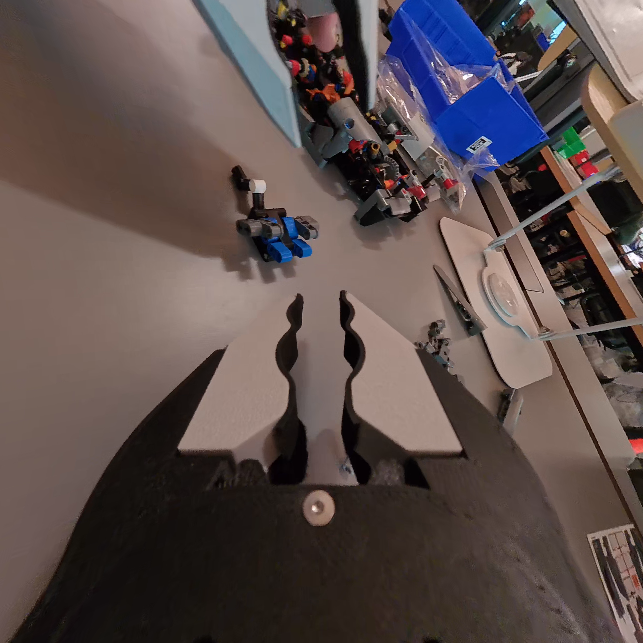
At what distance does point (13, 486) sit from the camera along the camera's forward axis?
0.286 feet

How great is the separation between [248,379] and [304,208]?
0.564 ft

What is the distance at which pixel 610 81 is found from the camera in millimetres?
238

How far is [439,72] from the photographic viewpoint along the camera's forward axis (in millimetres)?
436

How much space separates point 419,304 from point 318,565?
0.787 ft

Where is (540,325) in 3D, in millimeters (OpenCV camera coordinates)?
(344, 6, 424)

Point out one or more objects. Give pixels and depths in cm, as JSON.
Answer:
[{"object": "dark wedge panel", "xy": [459, 306], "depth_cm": 28.9}]

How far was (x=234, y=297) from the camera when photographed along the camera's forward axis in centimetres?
15.4

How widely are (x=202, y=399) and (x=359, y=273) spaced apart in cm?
17.3

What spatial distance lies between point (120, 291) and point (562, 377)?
0.533 m

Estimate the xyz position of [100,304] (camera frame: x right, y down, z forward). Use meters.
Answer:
(-0.096, -0.008, 0.118)

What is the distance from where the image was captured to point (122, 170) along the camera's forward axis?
14.4cm

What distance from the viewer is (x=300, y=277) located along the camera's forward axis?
0.614 ft

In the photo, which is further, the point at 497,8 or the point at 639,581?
the point at 497,8

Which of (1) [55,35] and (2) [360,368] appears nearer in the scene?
(2) [360,368]

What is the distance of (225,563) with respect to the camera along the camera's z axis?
43 millimetres

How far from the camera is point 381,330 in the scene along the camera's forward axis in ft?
0.339

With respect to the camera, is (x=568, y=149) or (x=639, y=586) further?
(x=568, y=149)
